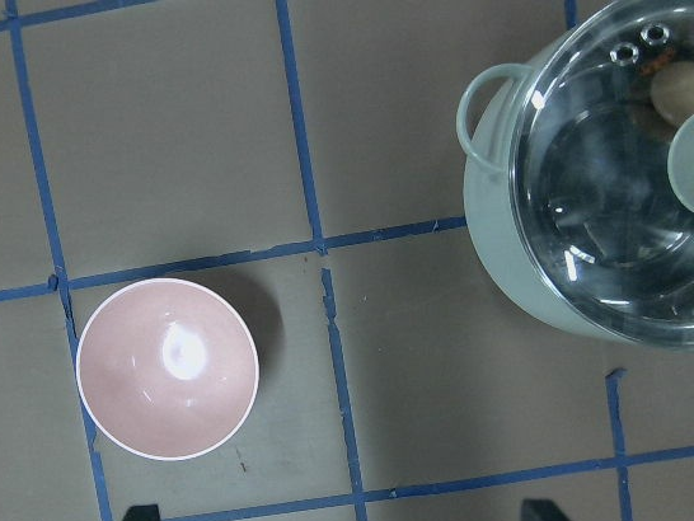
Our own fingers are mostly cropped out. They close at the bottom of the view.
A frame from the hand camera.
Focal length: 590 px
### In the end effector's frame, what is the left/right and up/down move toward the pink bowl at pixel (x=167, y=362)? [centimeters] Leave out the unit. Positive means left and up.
(12.6, -3.4)

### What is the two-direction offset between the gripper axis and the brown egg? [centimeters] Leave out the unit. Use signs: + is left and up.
(-24.1, 18.1)

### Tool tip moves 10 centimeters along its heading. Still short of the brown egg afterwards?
Yes

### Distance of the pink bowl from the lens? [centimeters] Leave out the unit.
53.7

